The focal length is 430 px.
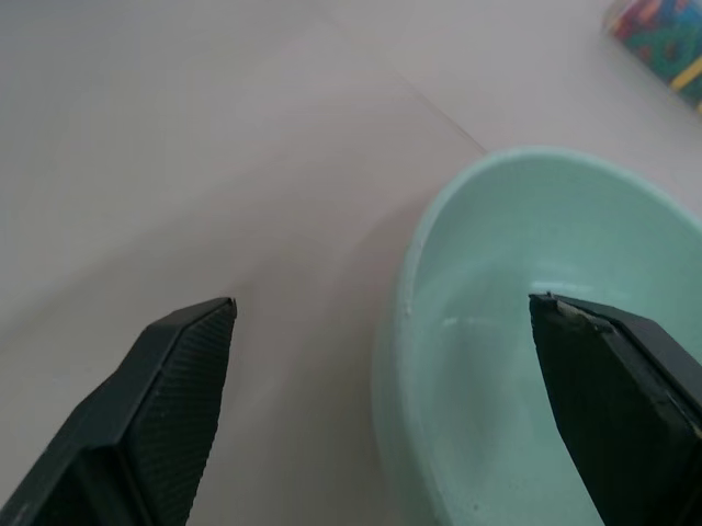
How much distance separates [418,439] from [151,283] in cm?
8.3

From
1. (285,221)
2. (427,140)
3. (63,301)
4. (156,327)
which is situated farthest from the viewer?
(427,140)

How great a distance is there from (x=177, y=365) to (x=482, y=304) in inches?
4.05

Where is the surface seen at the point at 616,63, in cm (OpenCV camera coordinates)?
(19.2, -14.1, 30.1)

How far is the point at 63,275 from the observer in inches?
4.48

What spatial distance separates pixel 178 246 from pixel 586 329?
0.351 ft

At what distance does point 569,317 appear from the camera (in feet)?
0.274

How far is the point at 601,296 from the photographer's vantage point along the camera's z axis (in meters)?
0.157

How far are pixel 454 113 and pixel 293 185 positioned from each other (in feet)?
0.328

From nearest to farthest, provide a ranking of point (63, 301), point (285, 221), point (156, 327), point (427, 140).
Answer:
1. point (156, 327)
2. point (63, 301)
3. point (285, 221)
4. point (427, 140)

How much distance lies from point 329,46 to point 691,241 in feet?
0.532

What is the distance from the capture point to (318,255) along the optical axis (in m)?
0.143

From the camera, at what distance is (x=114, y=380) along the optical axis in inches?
2.52

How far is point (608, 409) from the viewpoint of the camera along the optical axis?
0.228 ft

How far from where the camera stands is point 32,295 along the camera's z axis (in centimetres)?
10.9

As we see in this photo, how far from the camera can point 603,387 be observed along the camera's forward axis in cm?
7.1

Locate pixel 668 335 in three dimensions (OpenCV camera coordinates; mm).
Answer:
(54, 12, 71)

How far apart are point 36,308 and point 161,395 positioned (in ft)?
0.222

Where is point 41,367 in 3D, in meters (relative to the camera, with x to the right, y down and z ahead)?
(-0.073, 0.025, 0.103)

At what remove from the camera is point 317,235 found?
0.147 meters

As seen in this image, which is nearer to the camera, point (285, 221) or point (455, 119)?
point (285, 221)

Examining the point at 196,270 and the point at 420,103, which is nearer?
the point at 196,270

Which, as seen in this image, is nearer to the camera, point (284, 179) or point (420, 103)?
point (284, 179)
